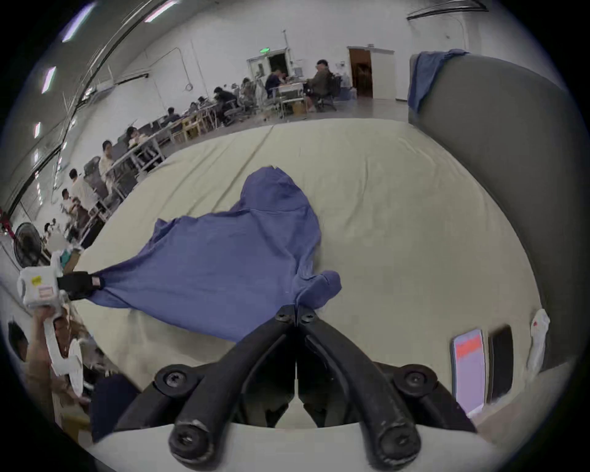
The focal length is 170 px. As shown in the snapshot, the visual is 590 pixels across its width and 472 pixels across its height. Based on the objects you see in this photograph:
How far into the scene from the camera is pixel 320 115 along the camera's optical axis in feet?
10.228

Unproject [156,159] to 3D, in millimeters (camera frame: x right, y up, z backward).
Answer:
(-1561, 868, -1443)

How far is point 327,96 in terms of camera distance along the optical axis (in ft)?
10.067

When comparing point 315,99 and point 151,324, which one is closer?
point 151,324

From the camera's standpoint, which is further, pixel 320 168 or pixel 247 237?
pixel 320 168

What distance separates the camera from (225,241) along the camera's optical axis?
0.955ft

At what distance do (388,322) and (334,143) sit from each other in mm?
685

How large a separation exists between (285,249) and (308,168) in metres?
0.362

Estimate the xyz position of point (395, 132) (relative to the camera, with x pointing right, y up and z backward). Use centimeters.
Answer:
(53.7, 55.3, -72.4)

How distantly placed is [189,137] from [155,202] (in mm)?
5207

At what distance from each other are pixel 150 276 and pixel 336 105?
17.222 ft

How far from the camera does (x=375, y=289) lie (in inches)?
10.41

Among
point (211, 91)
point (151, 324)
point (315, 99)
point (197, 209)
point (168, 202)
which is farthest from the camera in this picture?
point (211, 91)

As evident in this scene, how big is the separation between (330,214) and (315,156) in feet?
1.040

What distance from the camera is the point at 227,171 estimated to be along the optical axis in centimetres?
63.7

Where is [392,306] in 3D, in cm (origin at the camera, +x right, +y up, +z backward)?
(15.8, -11.3, -23.9)

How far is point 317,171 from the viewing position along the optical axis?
528 mm

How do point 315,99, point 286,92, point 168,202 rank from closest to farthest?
point 168,202 → point 286,92 → point 315,99

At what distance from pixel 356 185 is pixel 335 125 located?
658mm

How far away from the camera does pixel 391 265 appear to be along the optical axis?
0.285 m

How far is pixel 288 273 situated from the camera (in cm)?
23.6

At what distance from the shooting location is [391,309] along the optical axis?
237 millimetres

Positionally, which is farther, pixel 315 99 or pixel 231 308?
pixel 315 99
